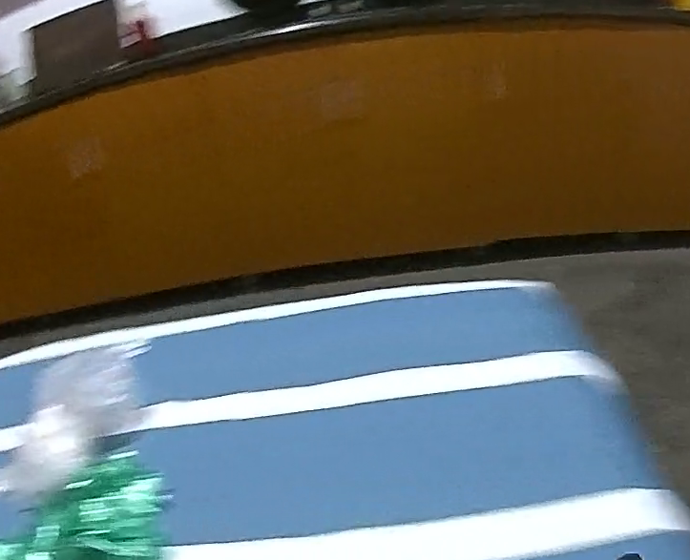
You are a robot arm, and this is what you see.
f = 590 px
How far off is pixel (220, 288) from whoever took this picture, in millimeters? The depth is 1830 mm.
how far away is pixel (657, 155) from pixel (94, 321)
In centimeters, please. About 182.7 cm.
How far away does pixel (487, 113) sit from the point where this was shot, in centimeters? 155.0 cm or so.
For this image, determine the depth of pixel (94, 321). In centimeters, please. Depth: 182.0 cm.
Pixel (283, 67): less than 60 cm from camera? No.
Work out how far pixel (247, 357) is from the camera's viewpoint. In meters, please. 0.421 m, roughly.
